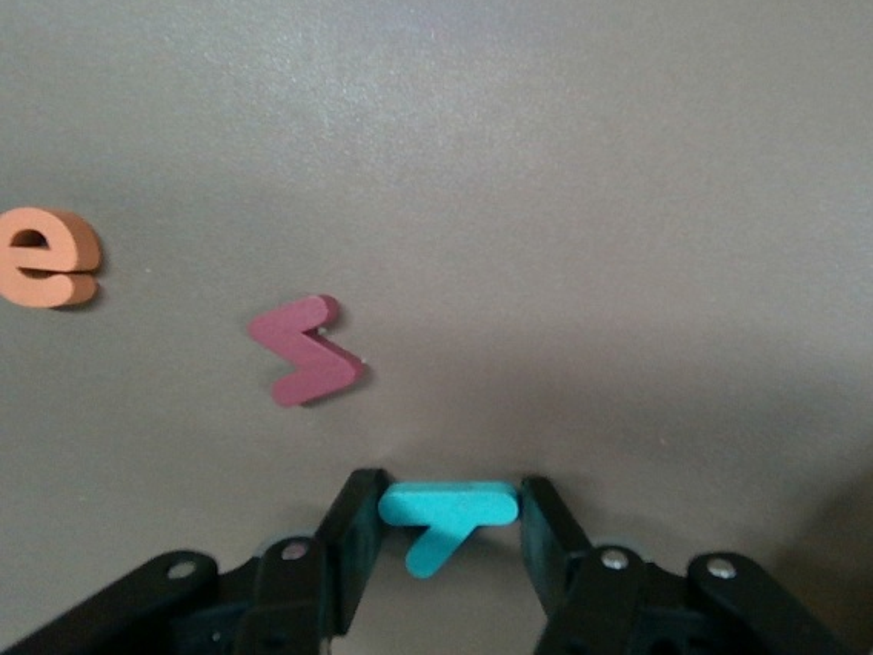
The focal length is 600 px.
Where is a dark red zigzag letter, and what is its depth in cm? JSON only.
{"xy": [308, 352], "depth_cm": 14.7}
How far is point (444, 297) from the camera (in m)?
0.152
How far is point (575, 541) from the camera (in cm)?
12.0
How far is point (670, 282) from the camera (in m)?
0.148
